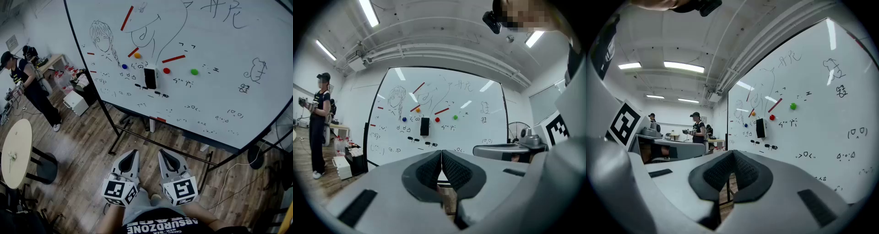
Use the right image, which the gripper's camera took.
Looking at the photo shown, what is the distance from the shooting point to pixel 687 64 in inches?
55.27

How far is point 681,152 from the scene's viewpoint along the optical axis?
0.09 meters

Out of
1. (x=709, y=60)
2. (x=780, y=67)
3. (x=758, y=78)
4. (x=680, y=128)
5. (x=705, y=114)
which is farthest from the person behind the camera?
(x=705, y=114)

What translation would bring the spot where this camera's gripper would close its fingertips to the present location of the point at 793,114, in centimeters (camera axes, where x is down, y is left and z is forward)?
(-6.6, -27.9, 15.0)

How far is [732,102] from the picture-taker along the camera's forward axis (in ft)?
2.57

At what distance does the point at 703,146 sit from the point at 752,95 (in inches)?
19.42

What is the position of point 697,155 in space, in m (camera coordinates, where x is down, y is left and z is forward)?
(0.068, 0.062, 0.103)

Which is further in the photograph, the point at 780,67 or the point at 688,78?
the point at 688,78

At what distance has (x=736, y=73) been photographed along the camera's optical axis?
174.7 centimetres

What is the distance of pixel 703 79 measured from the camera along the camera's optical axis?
2.76m

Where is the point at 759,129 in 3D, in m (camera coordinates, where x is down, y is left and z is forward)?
(0.077, -0.151, 0.382)

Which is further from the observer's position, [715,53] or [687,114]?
[687,114]

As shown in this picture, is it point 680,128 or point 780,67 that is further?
point 680,128

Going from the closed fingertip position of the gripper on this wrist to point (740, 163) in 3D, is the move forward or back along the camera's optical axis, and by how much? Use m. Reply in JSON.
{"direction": "back", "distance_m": 0.022}

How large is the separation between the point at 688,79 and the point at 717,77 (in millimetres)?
1340

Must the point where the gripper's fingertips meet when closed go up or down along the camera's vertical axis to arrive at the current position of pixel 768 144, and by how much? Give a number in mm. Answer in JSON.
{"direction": "down", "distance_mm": 104}

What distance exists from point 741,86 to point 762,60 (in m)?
0.30

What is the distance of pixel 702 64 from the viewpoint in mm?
2018

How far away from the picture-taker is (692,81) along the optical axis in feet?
9.16

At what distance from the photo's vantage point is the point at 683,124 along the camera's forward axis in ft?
13.22

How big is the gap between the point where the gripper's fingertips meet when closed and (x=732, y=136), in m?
0.62

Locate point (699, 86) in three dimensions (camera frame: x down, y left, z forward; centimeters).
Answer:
(-155.6, 173.9, 312.9)

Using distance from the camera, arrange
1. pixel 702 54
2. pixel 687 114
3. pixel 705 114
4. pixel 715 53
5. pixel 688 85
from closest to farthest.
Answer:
pixel 715 53, pixel 702 54, pixel 688 85, pixel 687 114, pixel 705 114

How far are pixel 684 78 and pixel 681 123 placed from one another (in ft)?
9.56

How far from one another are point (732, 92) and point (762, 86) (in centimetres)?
43.6

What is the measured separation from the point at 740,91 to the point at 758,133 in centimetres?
43.5

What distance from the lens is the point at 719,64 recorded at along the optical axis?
2.18 m
